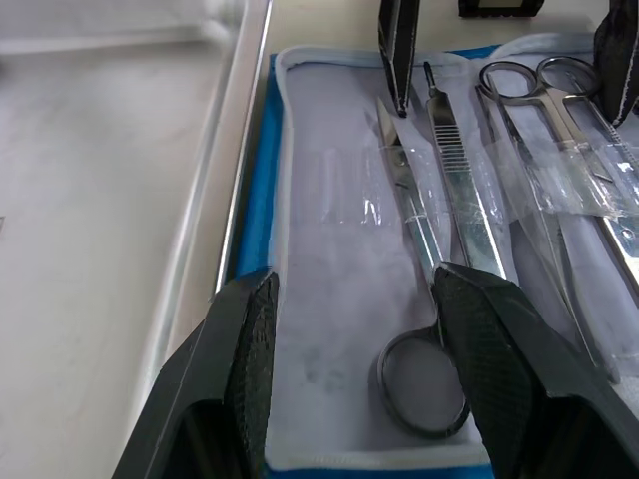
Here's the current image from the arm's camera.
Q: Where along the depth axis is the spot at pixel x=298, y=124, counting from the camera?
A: About 0.150 metres.
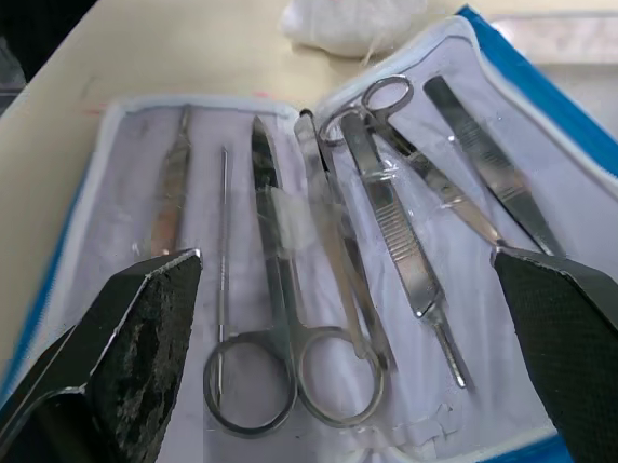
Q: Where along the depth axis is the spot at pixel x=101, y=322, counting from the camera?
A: About 0.063 metres.
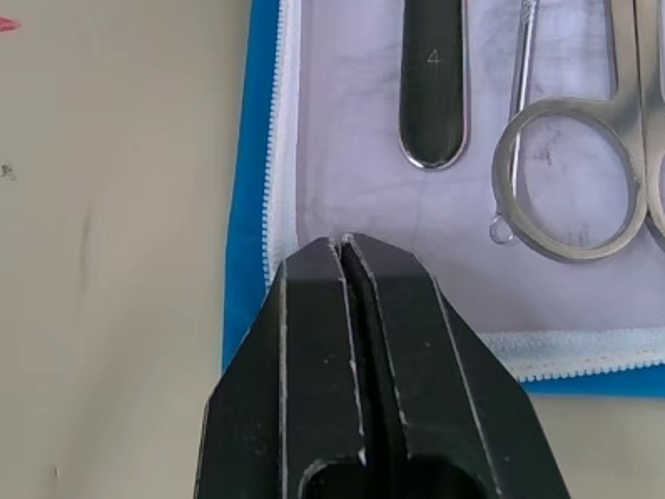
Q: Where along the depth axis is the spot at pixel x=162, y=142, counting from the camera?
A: About 0.114 metres.
